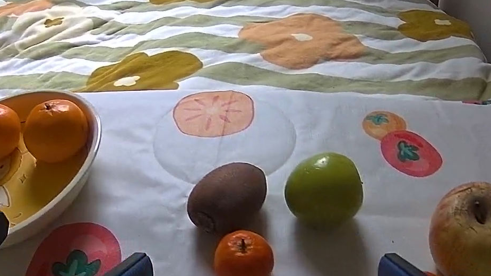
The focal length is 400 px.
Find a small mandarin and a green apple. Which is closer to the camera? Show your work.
Small mandarin: pixel (243, 258), depth ≈ 24.0 cm
Green apple: pixel (324, 189), depth ≈ 26.5 cm
Compare the depths: 24.0 < 26.5
Closer to the camera: small mandarin
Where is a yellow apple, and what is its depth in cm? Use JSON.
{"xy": [478, 232], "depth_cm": 21.9}
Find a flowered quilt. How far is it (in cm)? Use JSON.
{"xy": [205, 40], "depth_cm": 87.5}
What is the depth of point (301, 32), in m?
0.915
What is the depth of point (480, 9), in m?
1.092
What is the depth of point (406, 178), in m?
0.329
